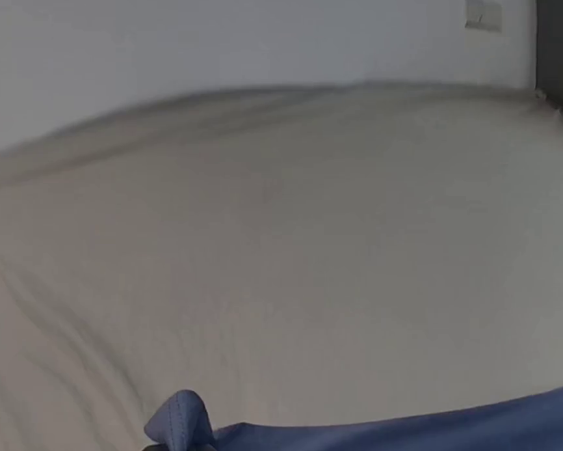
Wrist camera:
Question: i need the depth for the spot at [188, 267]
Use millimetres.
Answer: 361 millimeters.

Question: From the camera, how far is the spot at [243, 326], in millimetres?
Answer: 293 millimeters.

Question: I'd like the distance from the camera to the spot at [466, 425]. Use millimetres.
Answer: 202 millimeters.

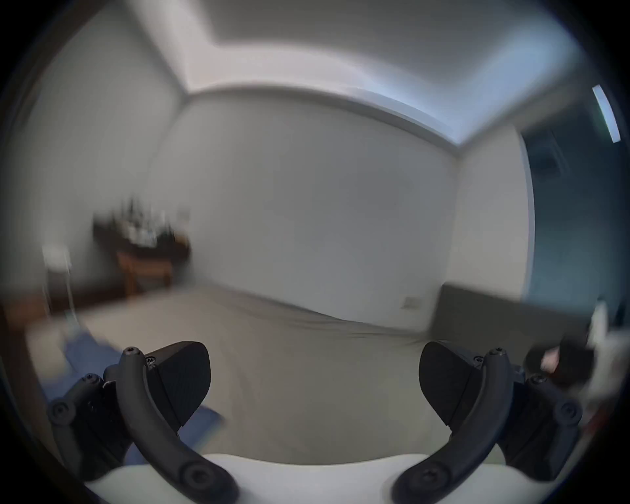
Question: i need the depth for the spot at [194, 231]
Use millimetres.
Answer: 1462 millimeters.

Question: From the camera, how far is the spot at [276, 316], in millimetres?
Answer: 1182 millimeters.

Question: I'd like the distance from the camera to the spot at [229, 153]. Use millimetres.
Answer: 1464 millimeters.

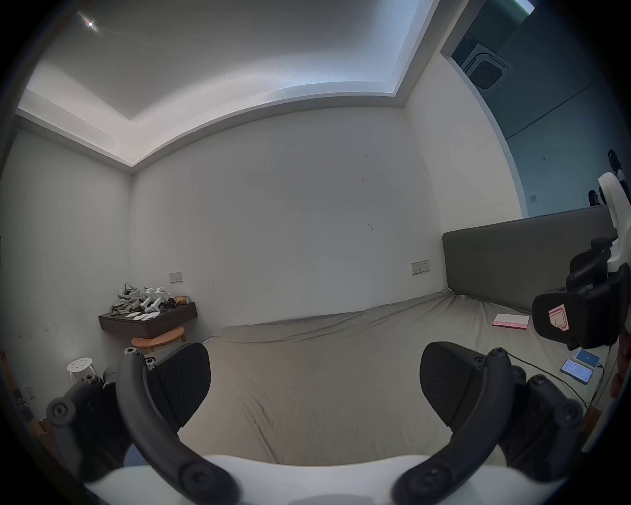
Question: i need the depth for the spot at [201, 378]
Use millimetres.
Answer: 70 millimeters.

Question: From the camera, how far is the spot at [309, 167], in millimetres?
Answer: 1429 millimeters.

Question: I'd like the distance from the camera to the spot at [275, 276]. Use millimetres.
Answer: 1427 millimeters.

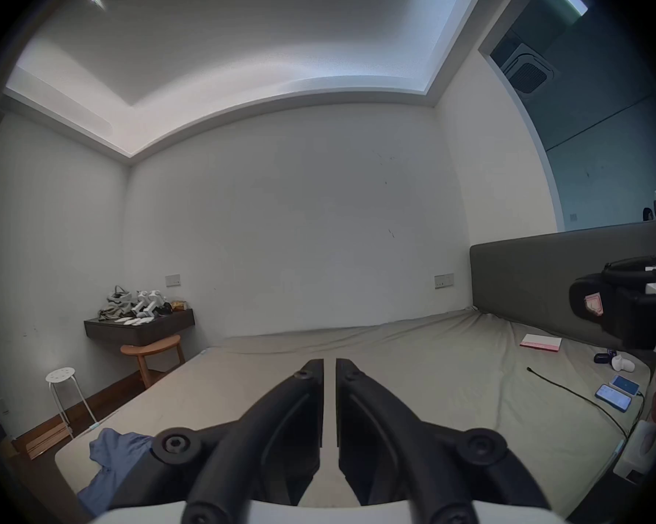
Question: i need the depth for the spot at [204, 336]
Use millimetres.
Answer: 1445 millimeters.

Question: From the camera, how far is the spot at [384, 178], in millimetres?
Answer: 1462 millimeters.

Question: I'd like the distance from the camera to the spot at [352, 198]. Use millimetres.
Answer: 1459 millimeters.

